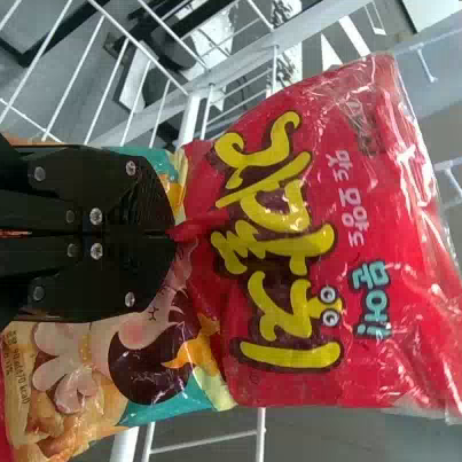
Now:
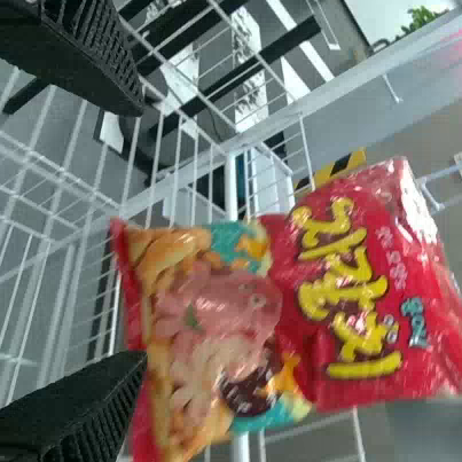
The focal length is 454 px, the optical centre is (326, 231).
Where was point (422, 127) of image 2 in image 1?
[456, 110]
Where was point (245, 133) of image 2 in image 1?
[211, 66]
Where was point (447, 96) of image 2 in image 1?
out of view
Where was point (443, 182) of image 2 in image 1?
out of view
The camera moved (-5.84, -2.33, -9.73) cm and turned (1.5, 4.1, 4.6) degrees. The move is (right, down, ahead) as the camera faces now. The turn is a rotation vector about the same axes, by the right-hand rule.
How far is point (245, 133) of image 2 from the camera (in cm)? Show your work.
Match in image 1: (211, 66)
Lens distortion: small
With the camera's turn undone = (211, 66) rotated by (-1.5, -4.1, -4.6) degrees = (164, 87)
Shift in x = 164 - 245 = -81 px
Pixels from centre = 164 - 326 = -162 px
Depth = (focal length · move right - pixels from centre · move ahead) / shift = (454 · (-5.84) - (-162) · (-9.73)) / (-81) = (-2651.36 - 1576.26) / (-81) = -4227.62 / (-81) = 52.2 cm
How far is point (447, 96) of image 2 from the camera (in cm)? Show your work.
Match in image 1: out of view, so can't triangulate
Depth ≈ 181.5 cm
